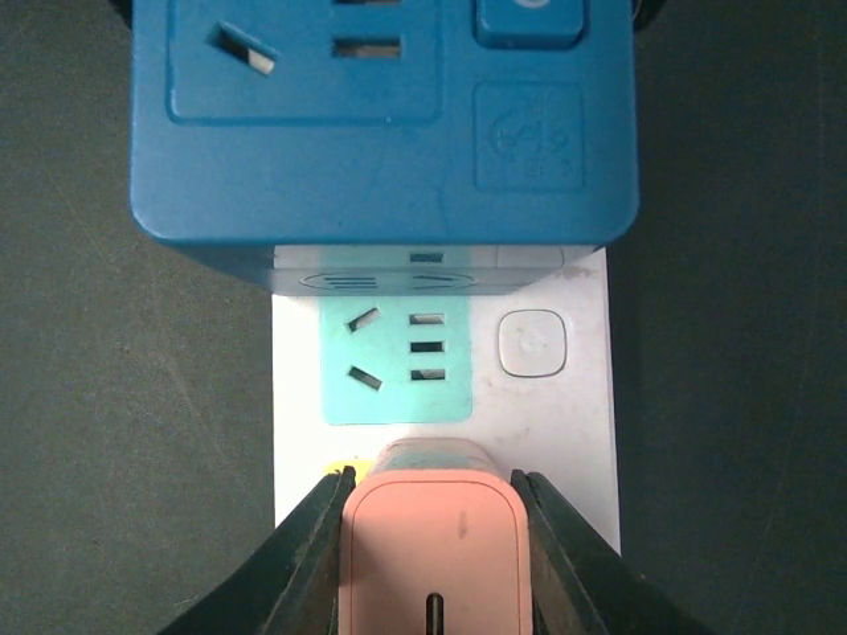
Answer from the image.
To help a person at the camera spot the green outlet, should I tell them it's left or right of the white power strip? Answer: left
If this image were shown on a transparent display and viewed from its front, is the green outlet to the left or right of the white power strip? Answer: left
